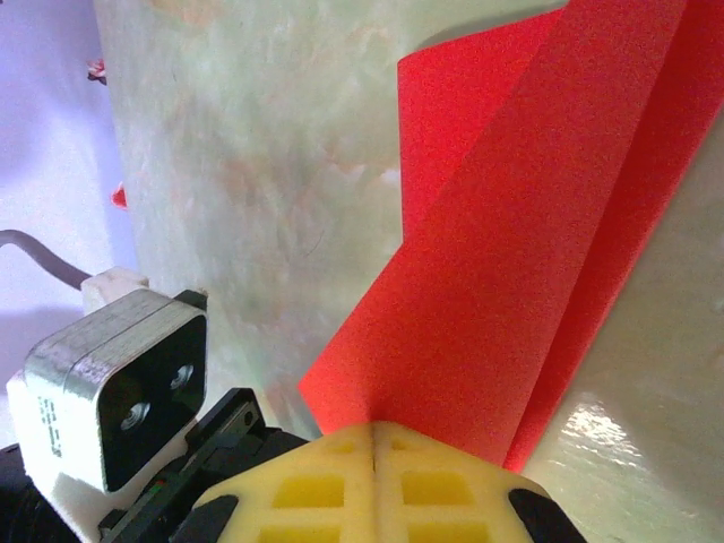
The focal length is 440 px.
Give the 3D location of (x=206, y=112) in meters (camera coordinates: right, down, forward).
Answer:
(-0.095, -0.096, 0.262)

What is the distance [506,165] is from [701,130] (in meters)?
0.032

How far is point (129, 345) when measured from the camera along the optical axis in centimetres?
11.1

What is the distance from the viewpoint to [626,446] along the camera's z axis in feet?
0.289

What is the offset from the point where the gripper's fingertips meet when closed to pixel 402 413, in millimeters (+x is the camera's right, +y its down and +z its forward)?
(7, -5, 6)

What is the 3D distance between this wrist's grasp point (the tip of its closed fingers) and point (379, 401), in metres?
0.010

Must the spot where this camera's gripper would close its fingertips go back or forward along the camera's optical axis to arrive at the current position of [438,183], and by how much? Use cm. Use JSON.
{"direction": "forward", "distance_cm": 2.0}

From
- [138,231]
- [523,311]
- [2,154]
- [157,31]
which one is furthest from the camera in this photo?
[2,154]

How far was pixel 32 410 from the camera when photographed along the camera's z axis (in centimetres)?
10.9

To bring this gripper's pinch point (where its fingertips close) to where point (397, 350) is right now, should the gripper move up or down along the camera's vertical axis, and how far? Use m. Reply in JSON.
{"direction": "up", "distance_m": 0.019}

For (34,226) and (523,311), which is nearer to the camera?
(523,311)

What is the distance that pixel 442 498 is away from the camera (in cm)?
7.2

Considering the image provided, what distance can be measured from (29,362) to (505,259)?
0.112 metres

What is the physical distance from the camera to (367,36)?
134 mm

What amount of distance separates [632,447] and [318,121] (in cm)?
13.8

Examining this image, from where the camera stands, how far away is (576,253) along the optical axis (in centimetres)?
8.5

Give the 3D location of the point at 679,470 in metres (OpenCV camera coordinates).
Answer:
(0.058, 0.037, 0.081)

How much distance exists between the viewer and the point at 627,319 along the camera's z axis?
0.277 feet

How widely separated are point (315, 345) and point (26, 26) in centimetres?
65.5

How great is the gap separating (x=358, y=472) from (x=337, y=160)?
112 mm

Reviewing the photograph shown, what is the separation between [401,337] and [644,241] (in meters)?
0.050

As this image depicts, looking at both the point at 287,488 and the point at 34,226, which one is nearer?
the point at 287,488

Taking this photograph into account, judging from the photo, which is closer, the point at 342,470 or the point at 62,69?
the point at 342,470

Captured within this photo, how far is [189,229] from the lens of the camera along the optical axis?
1.084 feet

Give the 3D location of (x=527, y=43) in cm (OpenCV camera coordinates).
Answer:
(3.3, -4.6, 8.8)

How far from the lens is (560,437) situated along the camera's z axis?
0.100 m

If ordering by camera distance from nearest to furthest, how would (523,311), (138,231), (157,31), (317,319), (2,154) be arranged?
(523,311) → (317,319) → (157,31) → (138,231) → (2,154)
